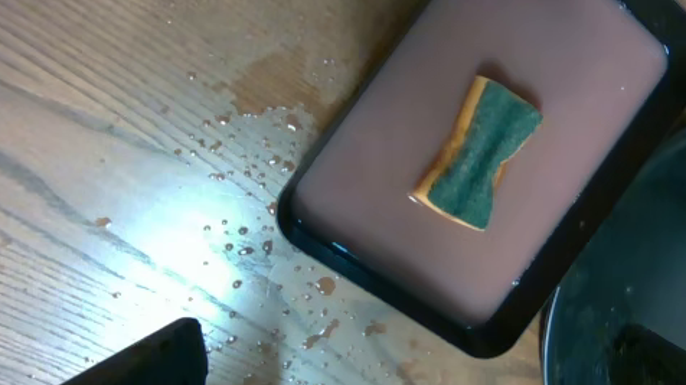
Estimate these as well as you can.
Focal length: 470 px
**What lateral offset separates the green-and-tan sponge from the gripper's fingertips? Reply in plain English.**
For the green-and-tan sponge: 1.9 in to the right.

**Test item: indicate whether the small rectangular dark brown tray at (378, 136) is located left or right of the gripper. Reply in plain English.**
Left, no doubt.

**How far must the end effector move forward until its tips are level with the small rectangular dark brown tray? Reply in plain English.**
8.9 in.

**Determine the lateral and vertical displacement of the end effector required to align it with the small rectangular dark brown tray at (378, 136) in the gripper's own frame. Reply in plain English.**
It's 0.8 in to the left and 1.6 in down in the gripper's frame.

